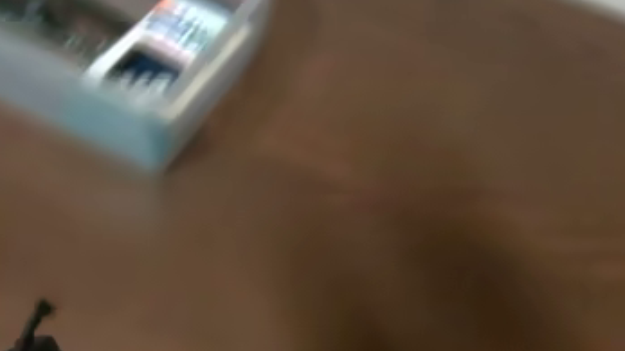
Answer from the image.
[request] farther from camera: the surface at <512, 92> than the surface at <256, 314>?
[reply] yep
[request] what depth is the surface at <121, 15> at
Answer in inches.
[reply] ~19.6 inches
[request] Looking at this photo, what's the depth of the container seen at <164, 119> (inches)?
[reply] ~15.2 inches
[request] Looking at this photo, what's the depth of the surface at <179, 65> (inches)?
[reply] ~17.6 inches
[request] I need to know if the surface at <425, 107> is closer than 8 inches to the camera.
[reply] nope
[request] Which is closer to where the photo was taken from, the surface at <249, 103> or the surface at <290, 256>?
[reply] the surface at <290, 256>
